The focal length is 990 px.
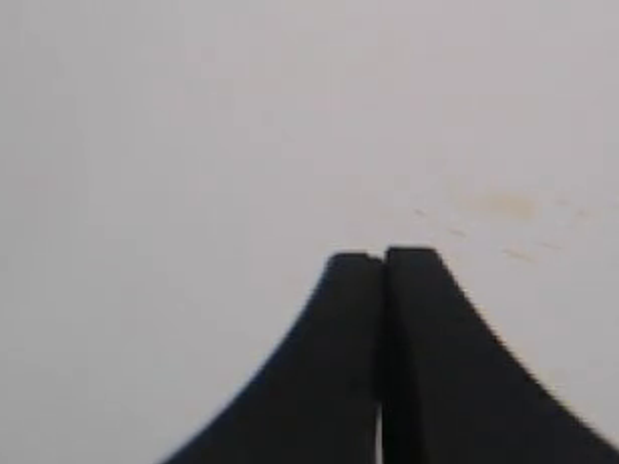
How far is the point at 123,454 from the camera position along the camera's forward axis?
0.355 meters

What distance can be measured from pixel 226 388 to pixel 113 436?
4.2 centimetres

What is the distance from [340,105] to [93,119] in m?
0.132

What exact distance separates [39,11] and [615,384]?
45.4 cm

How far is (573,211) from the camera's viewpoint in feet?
1.426

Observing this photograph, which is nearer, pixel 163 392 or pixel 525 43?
pixel 163 392

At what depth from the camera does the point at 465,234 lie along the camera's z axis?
430 millimetres

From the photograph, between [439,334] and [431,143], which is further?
[431,143]

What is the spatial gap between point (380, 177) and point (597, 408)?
162 mm

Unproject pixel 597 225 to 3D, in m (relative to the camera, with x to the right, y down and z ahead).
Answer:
(0.125, -0.002, 0.426)

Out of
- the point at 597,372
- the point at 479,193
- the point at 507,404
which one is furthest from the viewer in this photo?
the point at 479,193

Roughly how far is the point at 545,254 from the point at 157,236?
169mm

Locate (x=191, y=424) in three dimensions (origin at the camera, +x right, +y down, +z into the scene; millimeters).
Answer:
(-40, 66, 362)

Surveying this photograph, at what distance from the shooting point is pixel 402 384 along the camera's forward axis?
0.103 m

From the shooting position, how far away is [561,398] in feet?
1.162

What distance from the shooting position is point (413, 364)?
0.091 m

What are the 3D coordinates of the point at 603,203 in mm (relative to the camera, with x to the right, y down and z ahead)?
(131, -12, 437)

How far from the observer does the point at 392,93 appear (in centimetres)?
53.1

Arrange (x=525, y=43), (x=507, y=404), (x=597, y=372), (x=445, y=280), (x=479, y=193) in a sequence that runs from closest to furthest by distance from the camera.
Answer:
(x=507, y=404) < (x=445, y=280) < (x=597, y=372) < (x=479, y=193) < (x=525, y=43)

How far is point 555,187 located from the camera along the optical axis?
1.473ft

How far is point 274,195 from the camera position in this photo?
46.4 centimetres

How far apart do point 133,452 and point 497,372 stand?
0.935 feet

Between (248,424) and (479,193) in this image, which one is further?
(479,193)
